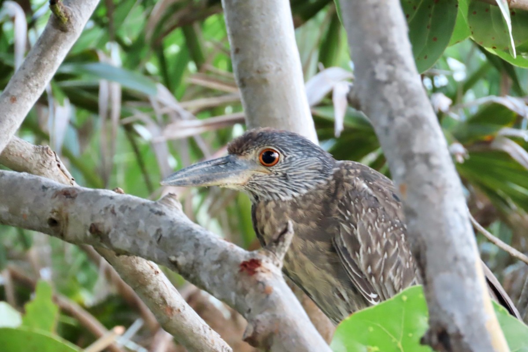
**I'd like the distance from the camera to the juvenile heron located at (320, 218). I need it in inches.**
24.0

